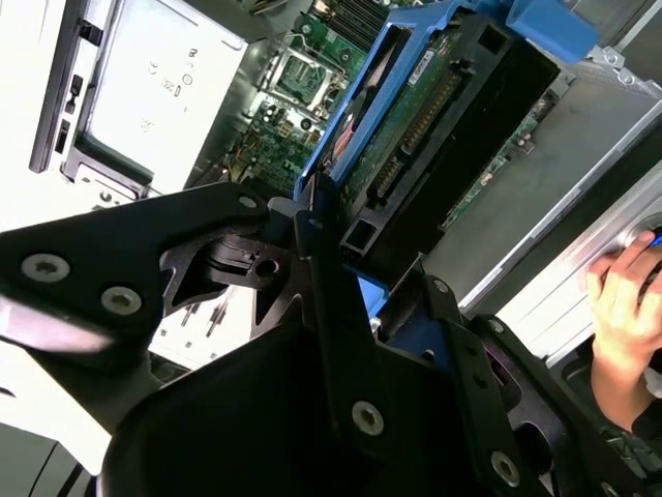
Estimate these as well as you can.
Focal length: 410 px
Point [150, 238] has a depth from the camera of 8.1 cm.
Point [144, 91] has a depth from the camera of 27.4 cm.
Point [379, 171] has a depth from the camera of 11.6 cm.
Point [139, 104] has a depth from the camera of 27.8 cm.
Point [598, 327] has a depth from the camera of 51.7 cm.
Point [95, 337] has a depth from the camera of 6.2 cm.
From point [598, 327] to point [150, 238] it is 58.7 cm.
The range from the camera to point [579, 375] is 71.6 cm.
